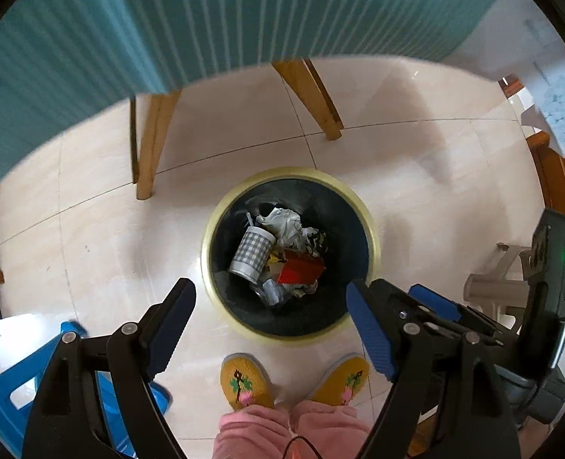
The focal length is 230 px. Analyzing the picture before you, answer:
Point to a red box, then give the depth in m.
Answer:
[301,270], 0.446 m

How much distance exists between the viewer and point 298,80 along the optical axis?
31.6 cm

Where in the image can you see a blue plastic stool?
(20,388)

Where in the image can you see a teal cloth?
[127,35]

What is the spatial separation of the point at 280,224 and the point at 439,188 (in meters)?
0.597

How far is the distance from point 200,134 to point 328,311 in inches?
22.59

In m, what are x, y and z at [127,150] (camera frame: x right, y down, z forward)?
(-0.483, -0.242, 0.580)

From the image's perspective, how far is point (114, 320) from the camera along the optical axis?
528 millimetres

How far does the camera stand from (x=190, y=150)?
605mm

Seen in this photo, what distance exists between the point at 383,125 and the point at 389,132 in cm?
2.9

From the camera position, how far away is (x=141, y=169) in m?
0.418

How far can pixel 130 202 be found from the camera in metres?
0.569

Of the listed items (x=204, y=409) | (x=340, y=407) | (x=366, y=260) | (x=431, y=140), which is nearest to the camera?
(x=366, y=260)

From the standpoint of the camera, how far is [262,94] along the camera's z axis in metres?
0.647

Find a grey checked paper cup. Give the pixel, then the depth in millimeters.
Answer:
(252, 253), 441 millimeters

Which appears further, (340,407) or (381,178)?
(381,178)

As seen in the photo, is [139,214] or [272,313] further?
[139,214]

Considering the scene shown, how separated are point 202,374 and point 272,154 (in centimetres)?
66.3

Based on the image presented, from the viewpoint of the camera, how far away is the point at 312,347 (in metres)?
0.582

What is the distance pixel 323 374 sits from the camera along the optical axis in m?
0.576

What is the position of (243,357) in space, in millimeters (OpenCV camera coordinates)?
(-101, 343, 551)
